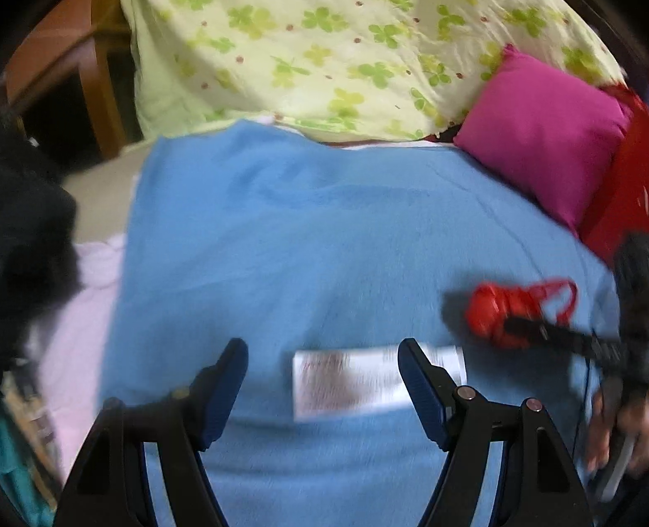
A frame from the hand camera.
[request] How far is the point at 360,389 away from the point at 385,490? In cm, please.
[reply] Best guess: 8.3 cm.
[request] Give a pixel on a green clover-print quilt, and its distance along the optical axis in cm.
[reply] 322,58, 53.4 cm
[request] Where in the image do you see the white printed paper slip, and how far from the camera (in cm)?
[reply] 364,382, 15.8 cm
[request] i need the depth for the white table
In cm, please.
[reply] I don't see any white table in this image.
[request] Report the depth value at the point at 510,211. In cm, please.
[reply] The depth is 34.2 cm.
